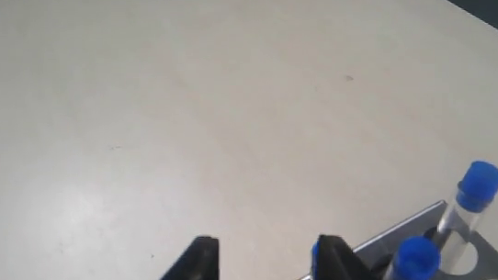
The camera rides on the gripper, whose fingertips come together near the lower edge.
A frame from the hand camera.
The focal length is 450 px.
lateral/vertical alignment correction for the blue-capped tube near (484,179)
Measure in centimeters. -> right 7.3 centimeters; up 0.8 centimeters
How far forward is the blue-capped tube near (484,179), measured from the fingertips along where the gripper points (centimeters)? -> 3.9 centimeters
